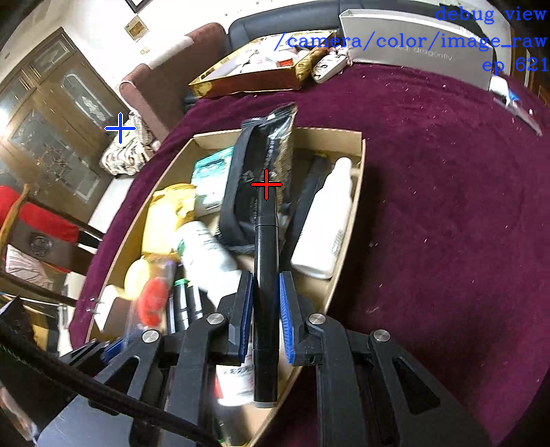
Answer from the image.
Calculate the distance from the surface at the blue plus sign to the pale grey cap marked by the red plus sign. 104.4 inches
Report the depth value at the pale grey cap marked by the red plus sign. 5.4 inches
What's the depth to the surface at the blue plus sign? 73.2 inches
